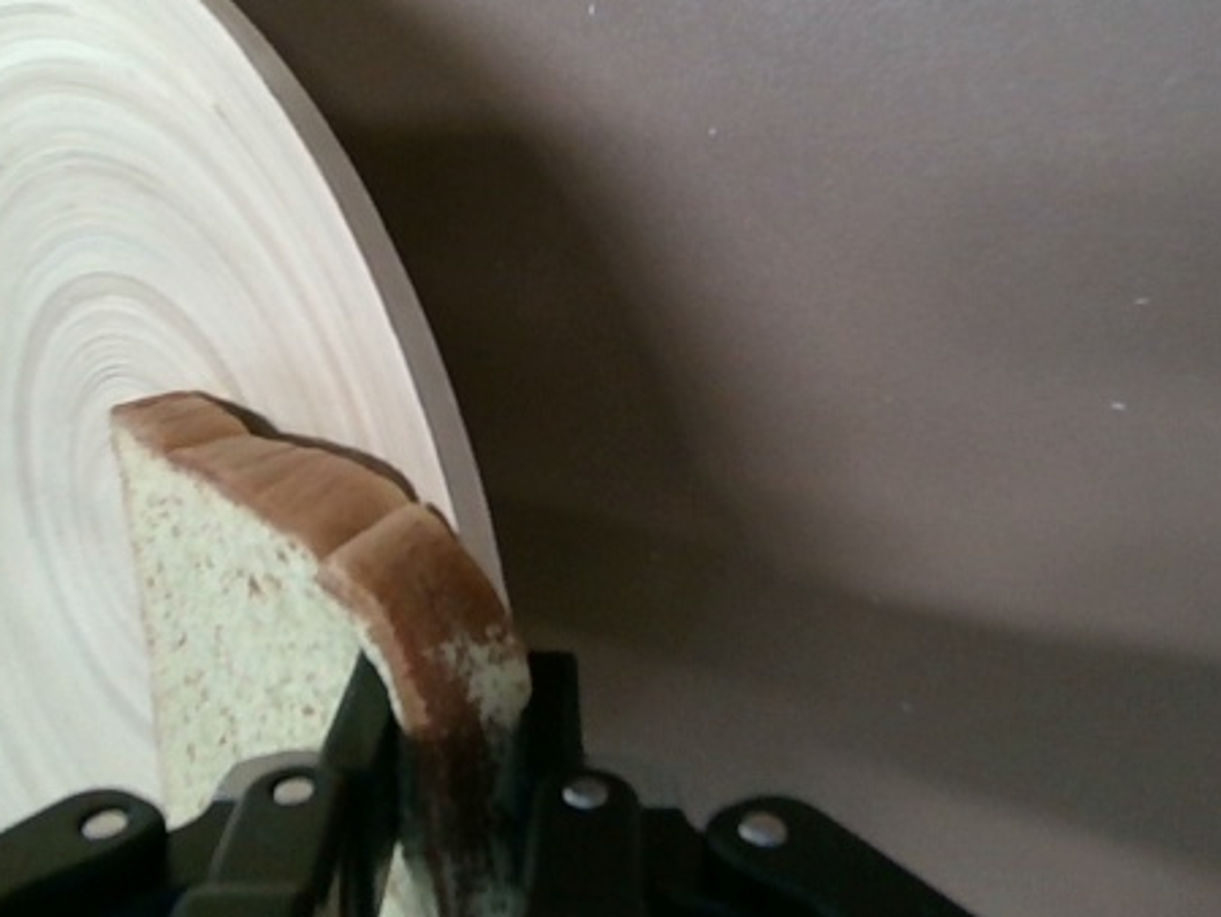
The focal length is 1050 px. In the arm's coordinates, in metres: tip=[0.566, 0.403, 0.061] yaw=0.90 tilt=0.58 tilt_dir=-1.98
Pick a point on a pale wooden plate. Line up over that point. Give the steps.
Pale wooden plate: pixel (80, 204)
Spot straight below the gripper: (640, 564)
Error right in the image ~ -0.132 m
Error up in the image ~ 0.068 m
Image right, in the arm's axes = (cos(yaw), sin(yaw)) = (cos(0.90), sin(0.90)) = (0.622, 0.783)
Image up, in the arm's axes = (-sin(yaw), cos(yaw)) = (-0.783, 0.622)
Move = error right * image right + error up * image up = -0.132 * (0.622, 0.783) + 0.068 * (-0.783, 0.622) = (-0.135, -0.061) m
Goal = tip + move = (0.566, 0.403) + (-0.135, -0.061) = (0.431, 0.342) m
Distance to move = sqrt((-0.135)**2 + (-0.061)**2) = 0.148 m
Already lined up (within 0.02 m)? 0.148 >= 0.02, so no
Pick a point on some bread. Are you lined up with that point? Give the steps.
Bread: pixel (291, 557)
Spot straight below the gripper: (640, 564)
Error right in the image ~ -0.031 m
Error up in the image ~ 0.021 m
Image right, in the arm's axes = (cos(yaw), sin(yaw)) = (cos(0.90), sin(0.90)) = (0.622, 0.783)
Image up, in the arm's axes = (-sin(yaw), cos(yaw)) = (-0.783, 0.622)
Move = error right * image right + error up * image up = -0.031 * (0.622, 0.783) + 0.021 * (-0.783, 0.622) = (-0.036, -0.011) m
Goal = tip + move = (0.566, 0.403) + (-0.036, -0.011) = (0.530, 0.392) m
Distance to move = sqrt((-0.036)**2 + (-0.011)**2) = 0.038 m
Lined up (within 0.02 m)? 0.038 >= 0.02, so no
